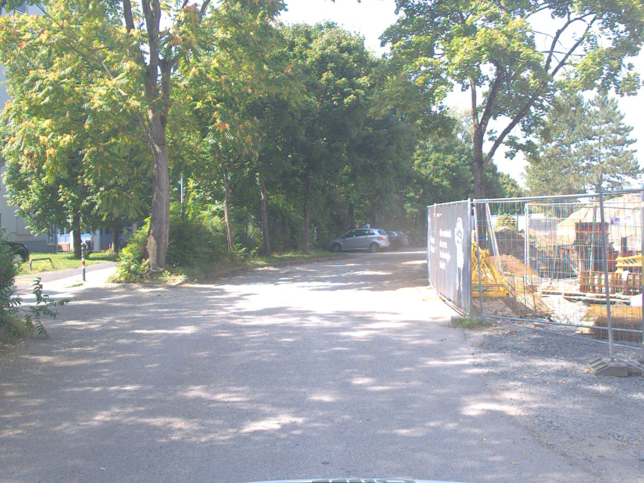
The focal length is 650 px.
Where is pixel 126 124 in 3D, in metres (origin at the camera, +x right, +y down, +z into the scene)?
(-5.32, -3.04, 17.74)

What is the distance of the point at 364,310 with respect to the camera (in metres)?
12.5

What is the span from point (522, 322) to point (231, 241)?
14.9 m

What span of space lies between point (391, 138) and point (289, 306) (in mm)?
19528

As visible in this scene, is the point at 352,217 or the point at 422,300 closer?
the point at 422,300

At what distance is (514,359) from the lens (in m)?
7.83

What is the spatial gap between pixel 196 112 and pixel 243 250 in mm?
5290

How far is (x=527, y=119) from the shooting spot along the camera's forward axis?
21834 millimetres

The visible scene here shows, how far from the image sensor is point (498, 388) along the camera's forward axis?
6.49 m

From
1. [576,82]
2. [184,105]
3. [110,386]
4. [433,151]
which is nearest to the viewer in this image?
[110,386]

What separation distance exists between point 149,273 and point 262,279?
3.35 m

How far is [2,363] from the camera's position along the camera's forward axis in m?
7.40

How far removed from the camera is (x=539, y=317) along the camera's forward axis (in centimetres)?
1120

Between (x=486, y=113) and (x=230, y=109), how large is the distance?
7.63 m

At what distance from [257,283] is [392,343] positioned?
941cm

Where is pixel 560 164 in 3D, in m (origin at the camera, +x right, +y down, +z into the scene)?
(27.84, -8.55, 75.52)

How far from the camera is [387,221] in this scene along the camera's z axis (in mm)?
62017

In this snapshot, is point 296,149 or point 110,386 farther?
point 296,149

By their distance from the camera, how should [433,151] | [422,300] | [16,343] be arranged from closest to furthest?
[16,343] < [422,300] < [433,151]

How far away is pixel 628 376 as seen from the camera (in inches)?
270

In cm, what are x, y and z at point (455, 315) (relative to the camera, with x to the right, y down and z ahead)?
(221, 117, 1080)

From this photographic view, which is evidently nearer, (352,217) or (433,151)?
(352,217)

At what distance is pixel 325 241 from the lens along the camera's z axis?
156ft
